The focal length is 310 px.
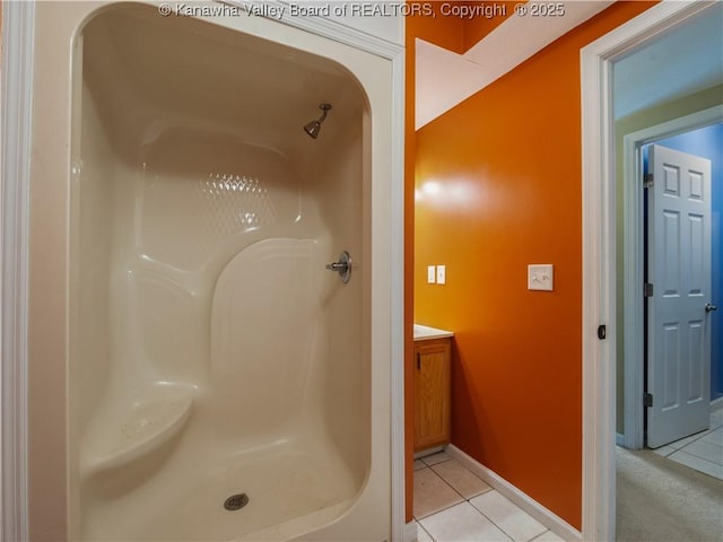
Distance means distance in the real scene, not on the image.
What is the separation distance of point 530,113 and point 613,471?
1628 millimetres

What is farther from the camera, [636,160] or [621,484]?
[636,160]

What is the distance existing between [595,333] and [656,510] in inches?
41.6

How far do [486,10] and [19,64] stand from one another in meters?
1.68

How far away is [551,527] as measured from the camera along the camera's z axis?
4.54ft

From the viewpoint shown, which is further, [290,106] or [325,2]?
[290,106]

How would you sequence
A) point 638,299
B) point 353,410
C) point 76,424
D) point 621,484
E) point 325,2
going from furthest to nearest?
point 638,299, point 621,484, point 353,410, point 325,2, point 76,424

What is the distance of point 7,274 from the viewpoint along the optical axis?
0.76m

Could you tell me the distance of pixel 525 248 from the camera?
1.54 meters

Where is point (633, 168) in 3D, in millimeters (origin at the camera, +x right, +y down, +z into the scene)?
(1811, -681, 2082)

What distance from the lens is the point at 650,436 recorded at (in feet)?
6.66

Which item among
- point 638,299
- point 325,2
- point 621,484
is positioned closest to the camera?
point 325,2

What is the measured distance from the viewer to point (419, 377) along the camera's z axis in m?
1.86

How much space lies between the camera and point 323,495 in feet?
4.44

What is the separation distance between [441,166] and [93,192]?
1.86m

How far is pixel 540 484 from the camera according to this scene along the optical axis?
4.75 feet

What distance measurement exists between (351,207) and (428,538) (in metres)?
1.48

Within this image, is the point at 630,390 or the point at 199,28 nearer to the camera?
the point at 199,28

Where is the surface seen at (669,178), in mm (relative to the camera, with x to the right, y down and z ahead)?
(2073, -620, 2104)

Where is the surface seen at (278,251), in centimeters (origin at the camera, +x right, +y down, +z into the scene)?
(-46, -11, 172)

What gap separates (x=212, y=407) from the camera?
1.54m

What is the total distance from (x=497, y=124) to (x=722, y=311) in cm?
275

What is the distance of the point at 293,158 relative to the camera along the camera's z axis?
6.10ft
